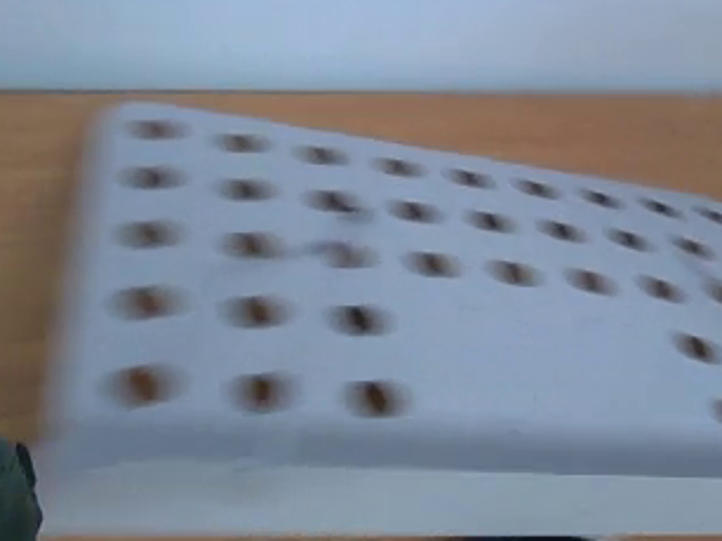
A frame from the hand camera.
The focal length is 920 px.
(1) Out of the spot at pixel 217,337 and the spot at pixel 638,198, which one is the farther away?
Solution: The spot at pixel 638,198.
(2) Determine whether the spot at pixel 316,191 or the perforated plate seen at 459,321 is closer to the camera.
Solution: The perforated plate seen at 459,321.
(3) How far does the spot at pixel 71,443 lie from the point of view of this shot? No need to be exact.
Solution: Around 29 cm.
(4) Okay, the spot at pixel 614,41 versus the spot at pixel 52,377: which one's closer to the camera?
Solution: The spot at pixel 52,377.
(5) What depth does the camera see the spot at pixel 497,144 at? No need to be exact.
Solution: Around 56 cm.
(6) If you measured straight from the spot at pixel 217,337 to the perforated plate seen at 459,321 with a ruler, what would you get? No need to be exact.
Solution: Around 10 cm.
